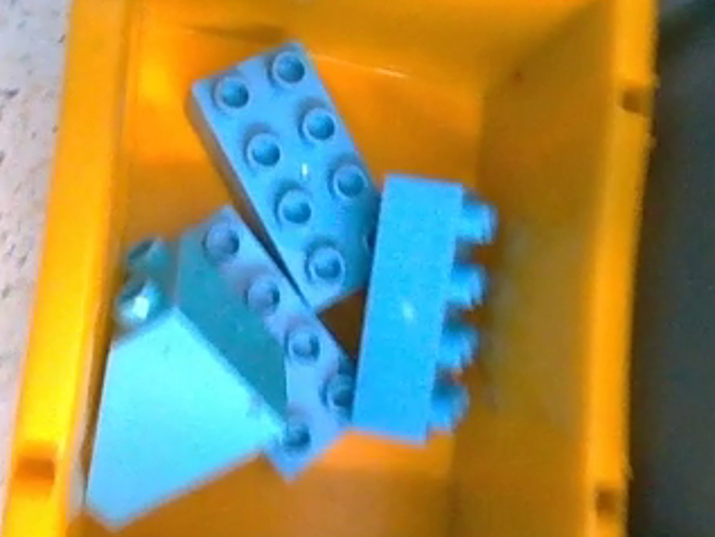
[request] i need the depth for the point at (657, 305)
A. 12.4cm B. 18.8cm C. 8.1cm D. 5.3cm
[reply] B.
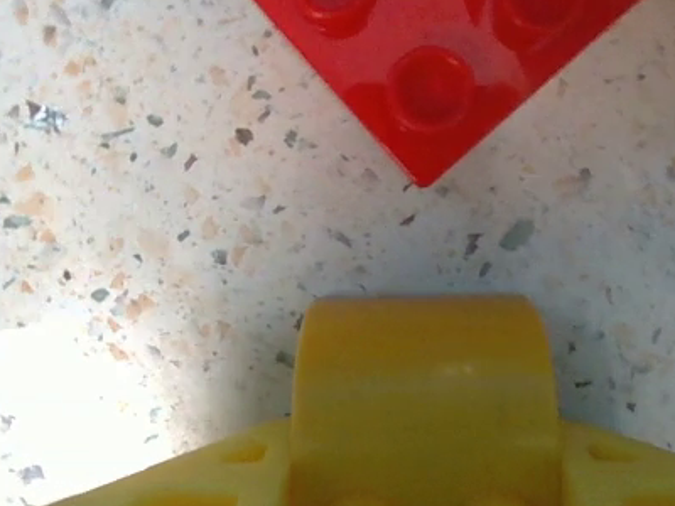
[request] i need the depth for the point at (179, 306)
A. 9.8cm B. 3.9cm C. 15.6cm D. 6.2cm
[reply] A.
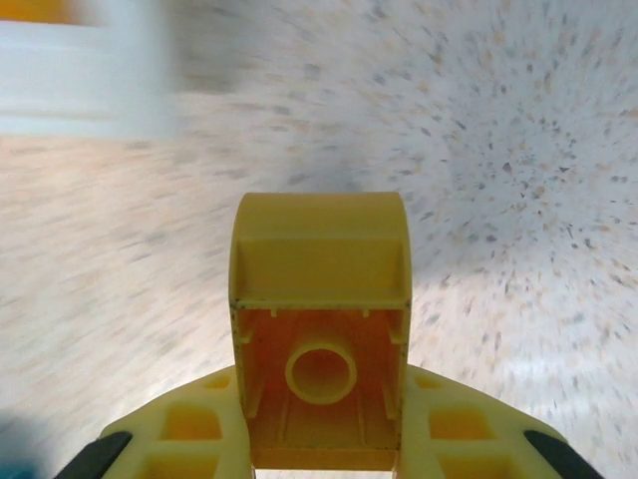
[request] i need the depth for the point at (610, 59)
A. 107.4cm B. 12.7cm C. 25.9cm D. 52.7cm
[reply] B.
